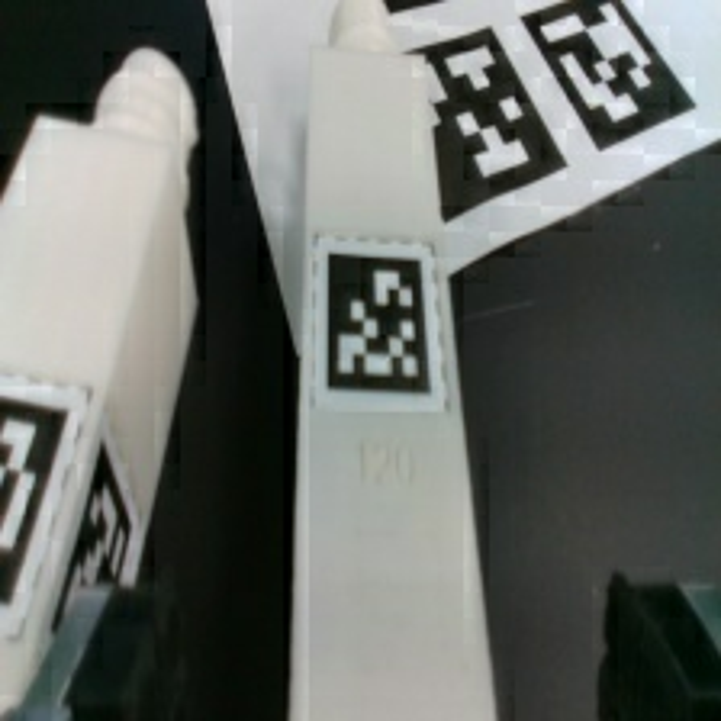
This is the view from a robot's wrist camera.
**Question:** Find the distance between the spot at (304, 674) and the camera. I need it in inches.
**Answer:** Estimated at 2.9 inches.

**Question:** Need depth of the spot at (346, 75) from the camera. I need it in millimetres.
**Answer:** Close to 131 millimetres.

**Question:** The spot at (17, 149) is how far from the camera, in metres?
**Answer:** 0.155 metres or so.

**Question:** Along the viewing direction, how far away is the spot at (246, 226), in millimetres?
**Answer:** 150 millimetres.

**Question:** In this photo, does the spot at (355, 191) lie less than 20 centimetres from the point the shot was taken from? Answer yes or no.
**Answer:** Yes

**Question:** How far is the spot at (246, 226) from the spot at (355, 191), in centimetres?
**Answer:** approx 4.9 centimetres

